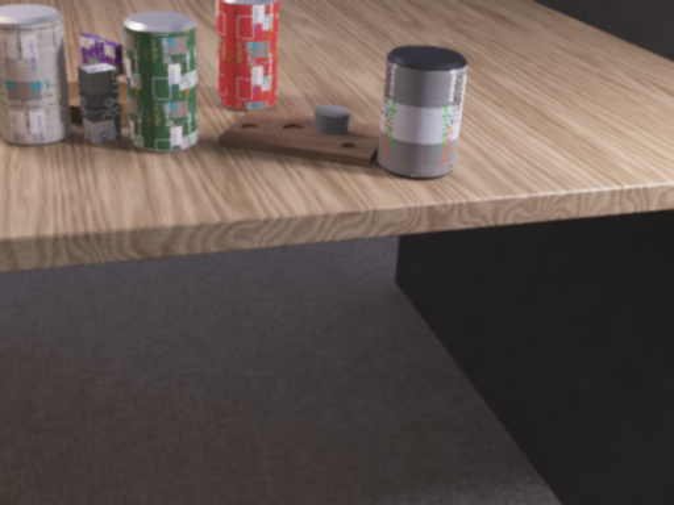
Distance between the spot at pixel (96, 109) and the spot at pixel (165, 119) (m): 0.073
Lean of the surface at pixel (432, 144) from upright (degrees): 0
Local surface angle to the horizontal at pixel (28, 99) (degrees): 90
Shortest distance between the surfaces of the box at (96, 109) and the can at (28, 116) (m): 0.010
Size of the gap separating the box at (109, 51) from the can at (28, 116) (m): 0.184
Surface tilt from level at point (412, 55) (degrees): 1
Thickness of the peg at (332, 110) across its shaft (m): 0.037
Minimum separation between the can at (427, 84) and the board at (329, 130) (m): 0.004
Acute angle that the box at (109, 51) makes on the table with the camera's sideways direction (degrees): 42
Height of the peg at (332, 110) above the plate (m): 0.020
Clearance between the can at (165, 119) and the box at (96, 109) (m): 0.011
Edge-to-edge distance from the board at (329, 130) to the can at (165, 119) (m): 0.020
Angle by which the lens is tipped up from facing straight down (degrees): 63
